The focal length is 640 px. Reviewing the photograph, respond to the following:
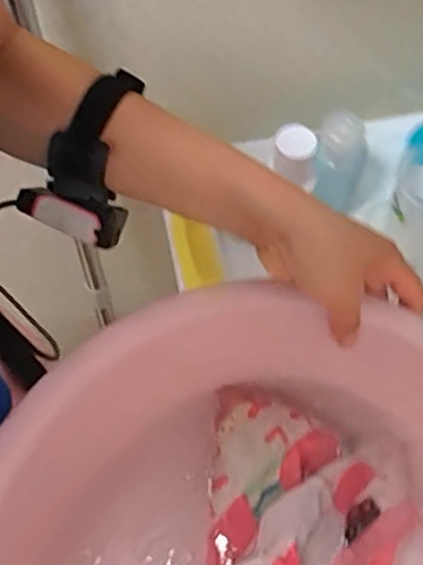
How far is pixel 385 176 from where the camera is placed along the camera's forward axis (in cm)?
75.3

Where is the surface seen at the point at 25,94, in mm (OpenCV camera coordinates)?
(-116, -118, 403)

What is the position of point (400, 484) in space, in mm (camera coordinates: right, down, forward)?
(139, 146, 486)

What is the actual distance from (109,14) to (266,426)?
38.6 centimetres

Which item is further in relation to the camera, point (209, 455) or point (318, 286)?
point (209, 455)

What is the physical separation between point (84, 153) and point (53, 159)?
0.025 metres

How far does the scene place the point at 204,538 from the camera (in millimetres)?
490

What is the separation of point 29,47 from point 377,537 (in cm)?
41.0

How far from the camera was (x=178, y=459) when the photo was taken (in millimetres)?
494

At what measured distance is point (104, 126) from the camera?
40.4cm

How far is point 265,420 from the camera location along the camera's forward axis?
49.2 cm

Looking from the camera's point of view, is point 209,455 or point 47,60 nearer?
point 47,60

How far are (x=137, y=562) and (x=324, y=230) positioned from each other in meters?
0.266

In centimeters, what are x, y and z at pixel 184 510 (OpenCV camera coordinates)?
(-1.6, 15.8, 49.3)

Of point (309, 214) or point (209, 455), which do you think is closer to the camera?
point (309, 214)

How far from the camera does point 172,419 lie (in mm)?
487

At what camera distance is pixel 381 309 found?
1.508ft

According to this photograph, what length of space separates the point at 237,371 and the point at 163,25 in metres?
0.333

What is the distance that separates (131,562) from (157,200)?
0.251 m

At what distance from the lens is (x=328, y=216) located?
0.402 metres

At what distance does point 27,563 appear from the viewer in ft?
1.345
